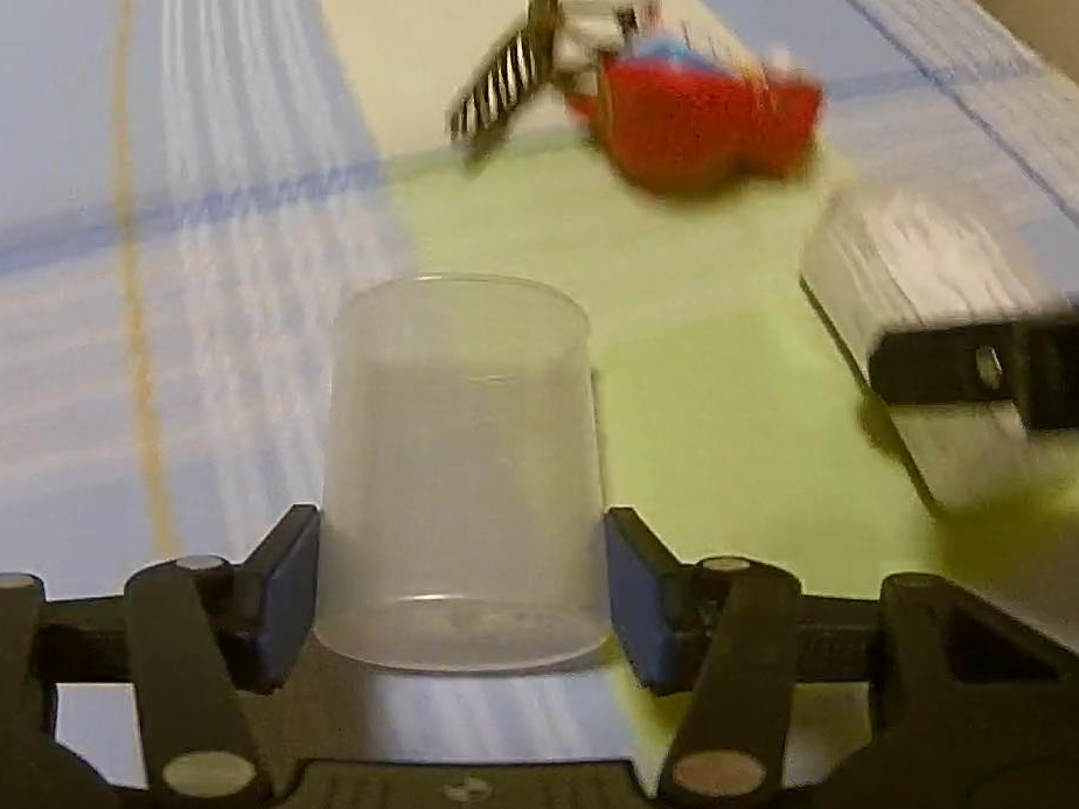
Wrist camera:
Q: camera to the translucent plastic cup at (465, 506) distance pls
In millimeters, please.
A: 138 millimeters.
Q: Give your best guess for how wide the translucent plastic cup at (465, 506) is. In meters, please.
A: 0.047 meters.
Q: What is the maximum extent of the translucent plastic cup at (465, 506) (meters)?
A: 0.071 meters.
